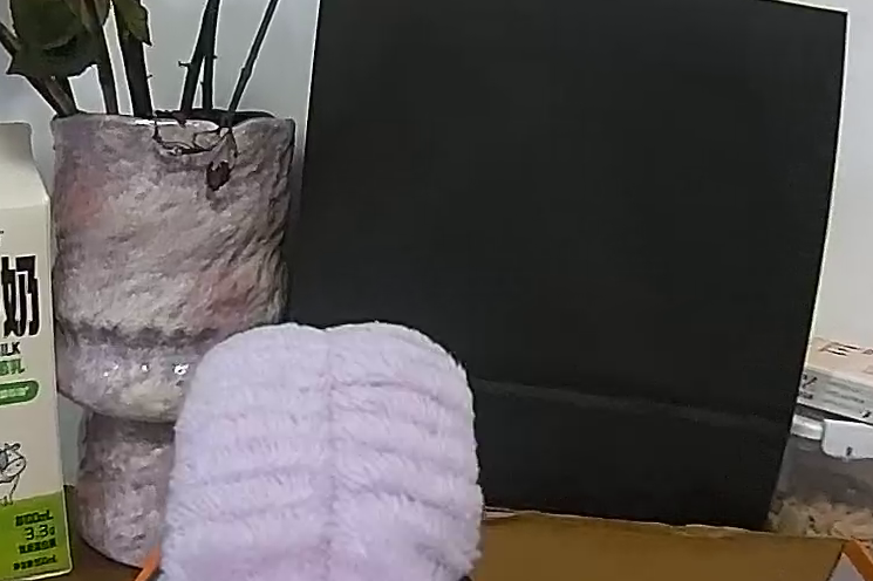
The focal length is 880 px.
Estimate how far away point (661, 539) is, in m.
0.394
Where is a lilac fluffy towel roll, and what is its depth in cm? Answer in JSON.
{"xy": [322, 542], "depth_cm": 12.4}
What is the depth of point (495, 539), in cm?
41.1
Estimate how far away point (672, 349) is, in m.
0.387
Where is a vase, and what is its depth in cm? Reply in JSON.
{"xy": [170, 287], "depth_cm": 40.2}
